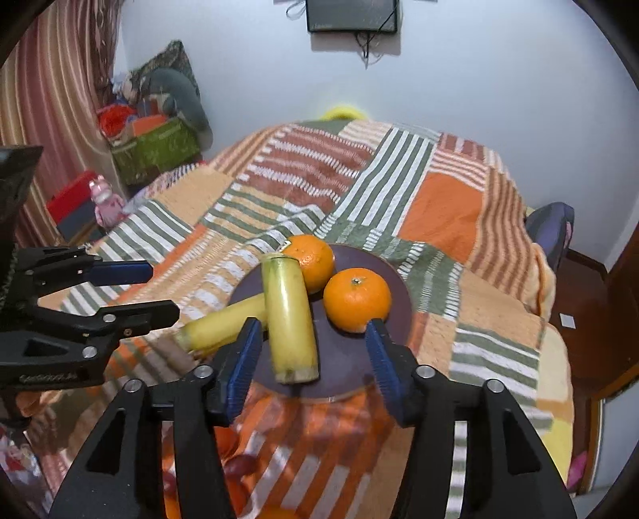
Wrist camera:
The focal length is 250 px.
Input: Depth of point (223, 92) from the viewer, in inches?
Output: 43.8 in
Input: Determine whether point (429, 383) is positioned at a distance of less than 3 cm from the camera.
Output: no
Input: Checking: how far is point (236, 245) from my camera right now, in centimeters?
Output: 34.6 cm
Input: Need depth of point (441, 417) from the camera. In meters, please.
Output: 0.053 m
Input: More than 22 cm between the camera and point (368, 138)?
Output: yes
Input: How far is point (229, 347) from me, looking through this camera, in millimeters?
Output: 94 mm
